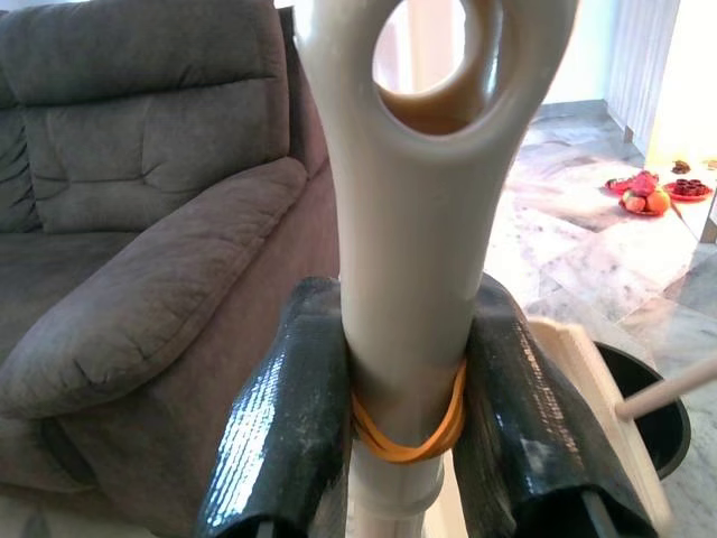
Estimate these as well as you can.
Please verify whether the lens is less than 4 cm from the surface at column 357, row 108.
No.
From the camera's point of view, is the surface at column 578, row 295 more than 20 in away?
Yes.
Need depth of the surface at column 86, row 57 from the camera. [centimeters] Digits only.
101.9
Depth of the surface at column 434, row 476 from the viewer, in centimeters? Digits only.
9.6
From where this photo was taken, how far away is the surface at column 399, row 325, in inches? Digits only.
2.5
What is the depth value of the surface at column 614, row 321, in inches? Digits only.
49.7
